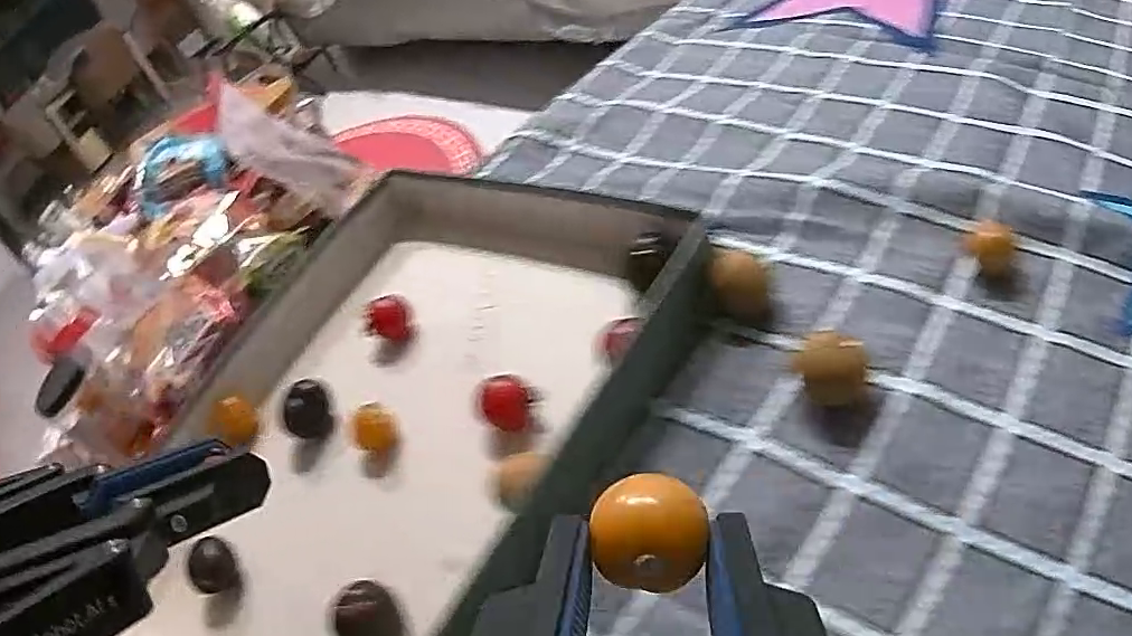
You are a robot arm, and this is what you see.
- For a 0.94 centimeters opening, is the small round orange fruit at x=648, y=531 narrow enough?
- No.
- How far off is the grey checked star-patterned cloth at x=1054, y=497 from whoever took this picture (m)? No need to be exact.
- Approximately 0.19 meters.
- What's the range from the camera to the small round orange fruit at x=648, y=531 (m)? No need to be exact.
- Approximately 0.12 meters.
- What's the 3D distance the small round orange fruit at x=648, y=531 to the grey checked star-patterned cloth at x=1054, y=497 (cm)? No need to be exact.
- Approximately 15 centimeters.
